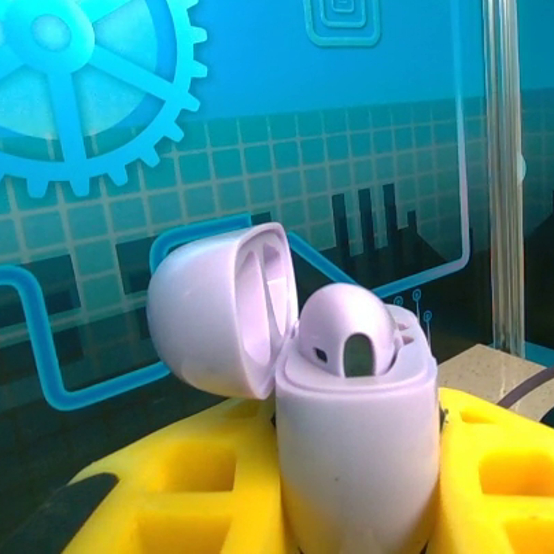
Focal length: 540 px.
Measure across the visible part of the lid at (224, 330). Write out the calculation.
Actual size ~ 2.2 cm
Edges: (213, 237), (233, 397)
Size in the image = sqrt((233 - 213)**2 + (397 - 237)**2) = 161 px
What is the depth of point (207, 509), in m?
0.061
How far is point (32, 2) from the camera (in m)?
0.459
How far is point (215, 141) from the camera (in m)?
0.576
